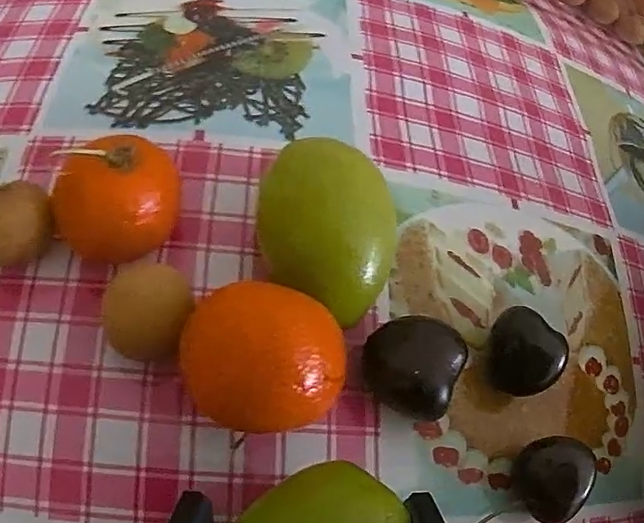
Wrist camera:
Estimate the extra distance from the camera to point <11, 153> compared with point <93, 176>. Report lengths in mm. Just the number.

30

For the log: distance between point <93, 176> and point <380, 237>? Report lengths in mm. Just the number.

76

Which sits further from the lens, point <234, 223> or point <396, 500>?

point <234, 223>

